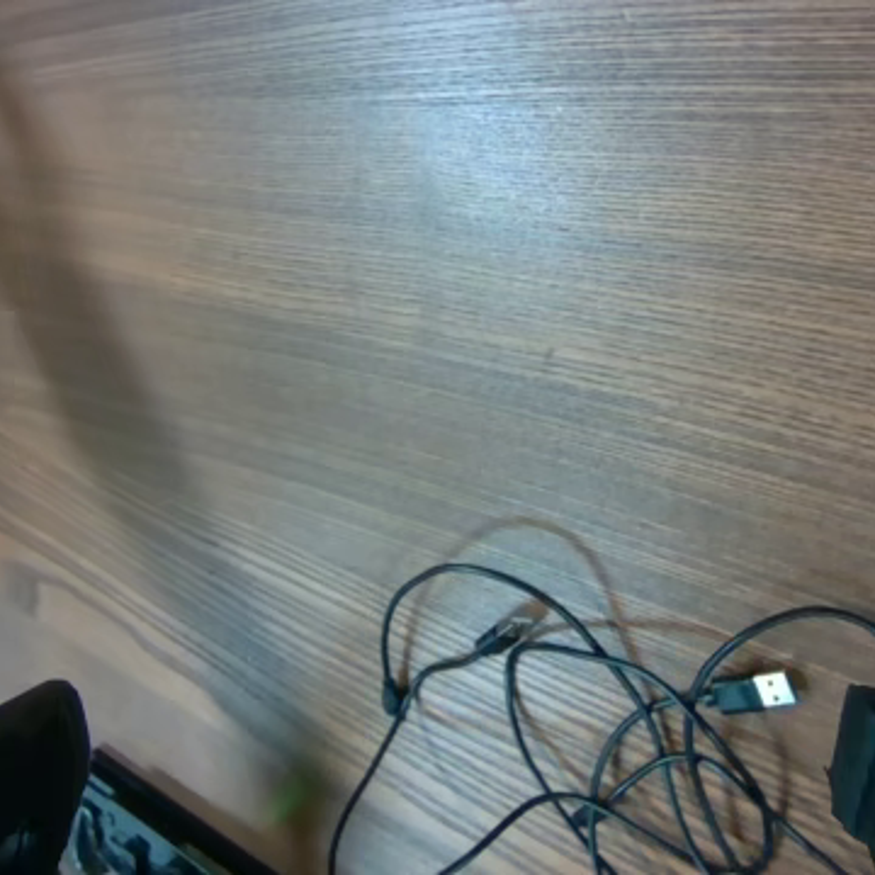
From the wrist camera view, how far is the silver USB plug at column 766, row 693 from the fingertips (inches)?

9.1

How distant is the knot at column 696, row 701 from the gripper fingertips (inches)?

9.5

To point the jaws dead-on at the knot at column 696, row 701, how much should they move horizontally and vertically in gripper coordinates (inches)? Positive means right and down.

3.4, 6.0

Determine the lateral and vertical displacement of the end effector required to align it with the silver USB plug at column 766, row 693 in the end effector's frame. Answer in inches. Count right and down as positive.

4.2, 5.3

